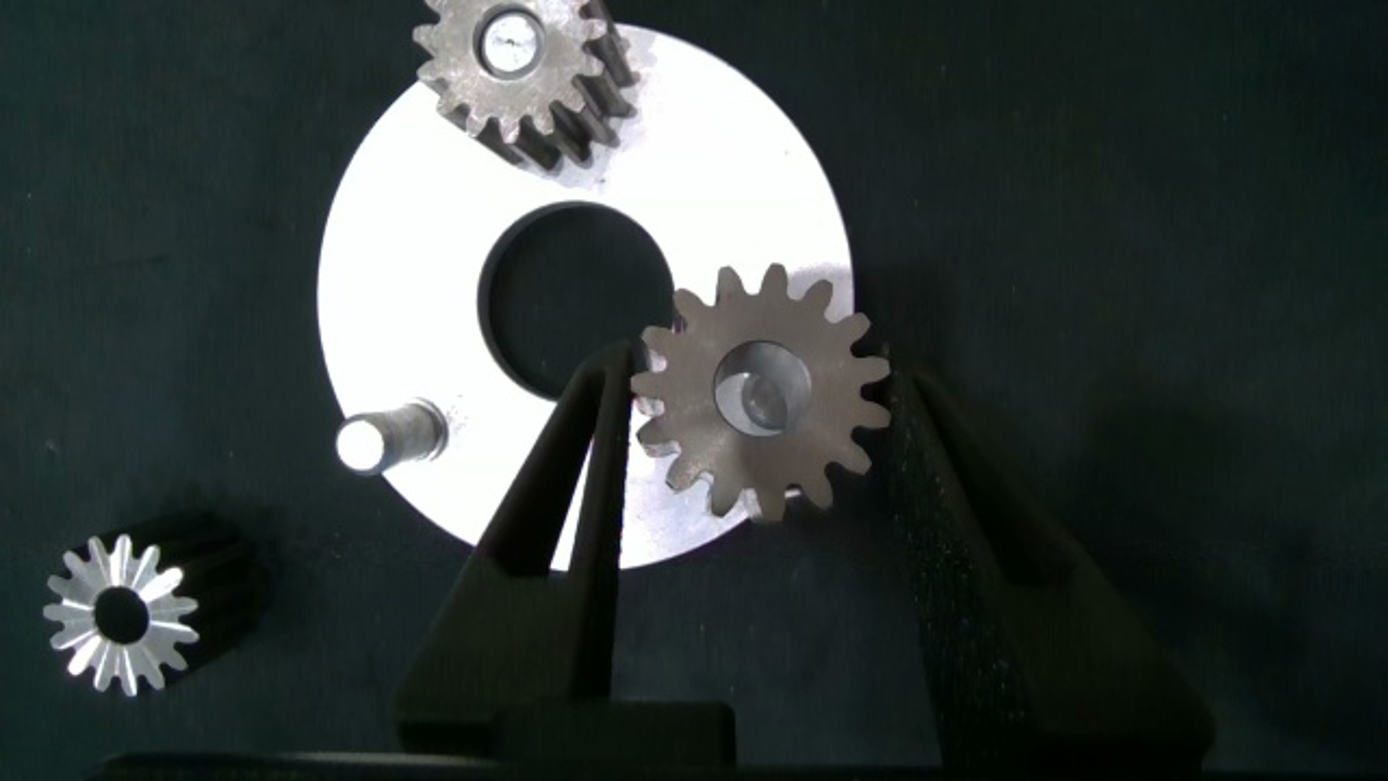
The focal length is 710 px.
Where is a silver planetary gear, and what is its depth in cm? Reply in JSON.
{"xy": [749, 389], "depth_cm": 12.2}
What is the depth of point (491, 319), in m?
0.18
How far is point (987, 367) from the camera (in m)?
0.18
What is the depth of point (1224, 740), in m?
0.18
